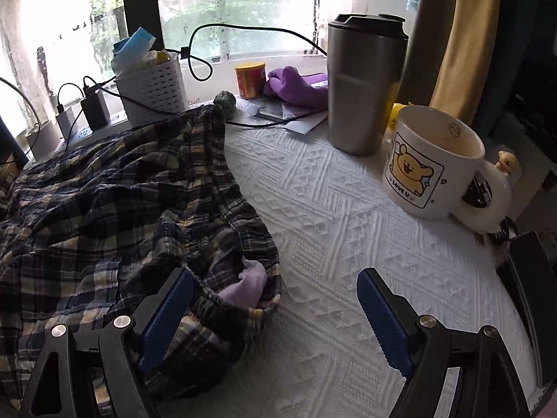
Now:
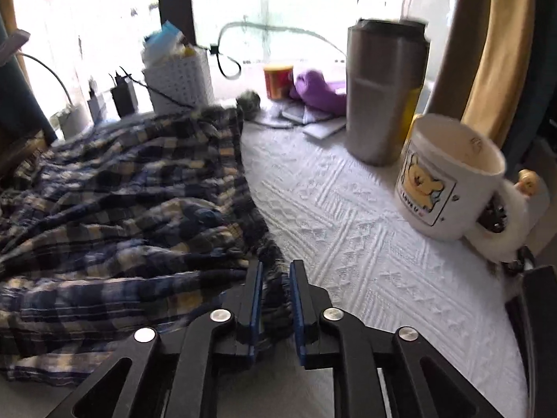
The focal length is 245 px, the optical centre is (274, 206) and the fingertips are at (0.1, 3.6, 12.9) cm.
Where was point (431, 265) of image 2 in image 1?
[427, 243]
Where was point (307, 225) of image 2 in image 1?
[309, 221]
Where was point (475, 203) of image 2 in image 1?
[461, 184]
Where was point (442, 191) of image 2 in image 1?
[431, 176]
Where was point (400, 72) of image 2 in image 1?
[381, 67]
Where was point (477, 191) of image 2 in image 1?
[463, 174]
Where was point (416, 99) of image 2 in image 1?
[395, 91]
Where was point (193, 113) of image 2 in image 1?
[171, 119]
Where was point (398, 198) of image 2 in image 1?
[387, 185]
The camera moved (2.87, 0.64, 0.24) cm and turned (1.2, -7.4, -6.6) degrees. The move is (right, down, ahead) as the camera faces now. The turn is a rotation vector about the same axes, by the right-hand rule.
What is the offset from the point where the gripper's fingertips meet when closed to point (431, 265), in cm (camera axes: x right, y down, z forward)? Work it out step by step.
Same point in image 1: (427, 243)
Lens distortion: large, but it mostly cancels out here
Without the rotation = (427, 243) rotated by (-1.2, 7.4, 6.6) degrees = (470, 273)
Disparity in x = 470 - 431 = 39 px
Pixels from centre = 470 - 274 = 196 px
Depth = (focal length * move right - pixels from centre * move ahead) / disparity = (245 * 2.87 - 196 * 0.24) / 39 = (703.15 - 47.04) / 39 = 656.11 / 39 = 16.8 cm
Right of the camera: about 12.9 cm
Down from the camera: about 4.8 cm
From the fingertips = (right, down, depth) - fingertips = (12.9, 4.8, 16.8) - (0.1, 3.6, 12.9) = (12.8, 1.2, 3.9) cm
Would the fingertips close on that exact spot? no
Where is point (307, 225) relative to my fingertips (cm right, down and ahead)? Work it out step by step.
Same point in image 1: (309, 221)
Lens distortion: small
Without the rotation = (309, 221) rotated by (-1.2, 7.4, 6.6) degrees = (340, 233)
Disparity in x = 340 - 307 = 33 px
Pixels from centre = 340 - 274 = 66 px
Depth = (focal length * move right - pixels from centre * move ahead) / disparity = (245 * 2.87 - 66 * 0.24) / 33 = (703.15 - 15.84) / 33 = 687.31 / 33 = 20.8 cm
Right of the camera = (x - centre x) * depth / focal length = (307 - 274) * 20.8 / 245 = 2.8 cm
Down from the camera = (y - centre y) * depth / focal length = (225 - 206) * 20.8 / 245 = 1.6 cm
From the fingertips = (right, down, depth) - fingertips = (2.8, 1.6, 20.8) - (0.1, 3.6, 12.9) = (2.7, -2.0, 7.9) cm
Would the fingertips close on that exact spot? no
